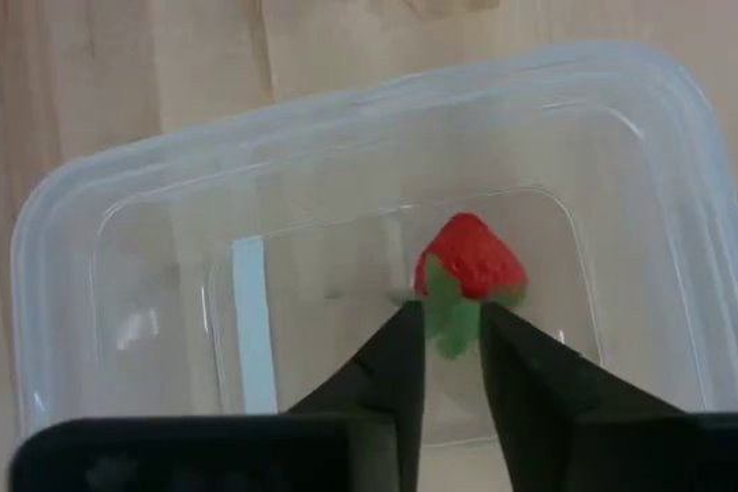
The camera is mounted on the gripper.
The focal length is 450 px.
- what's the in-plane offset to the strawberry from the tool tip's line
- 3 millimetres right, 7 millimetres up
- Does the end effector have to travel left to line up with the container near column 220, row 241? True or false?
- True
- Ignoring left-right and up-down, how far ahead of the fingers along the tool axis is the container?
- 59 millimetres
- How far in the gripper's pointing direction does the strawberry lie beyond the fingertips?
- 16 millimetres
